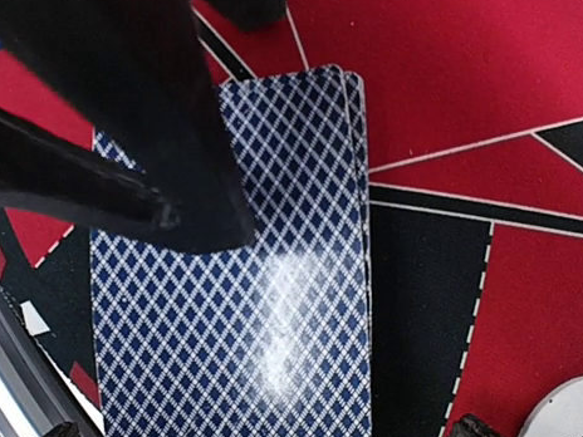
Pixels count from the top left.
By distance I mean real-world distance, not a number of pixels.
The vector from the point at column 365, row 259 to the point at column 123, row 268 has a length of 2.1 inches.
The estimated depth of the point at column 572, row 274 from the camera is 4.3 inches.
The distance from the point at column 99, row 192 to the point at column 572, row 274 is 4.9 inches.
The estimated distance from the point at column 481, row 103 to the point at column 317, row 279 is 2.9 inches.
The range offset of the point at column 481, row 103 beyond the point at column 365, row 259 is 1.0 inches.
From where the picture was taken, the point at column 123, row 268 is about 3.5 inches away.
Ranking the point at column 573, row 273 and the point at column 99, row 192 by depth, the farther comes out as the point at column 573, row 273.
The estimated depth of the point at column 317, row 279 from the camera is 3.5 inches.
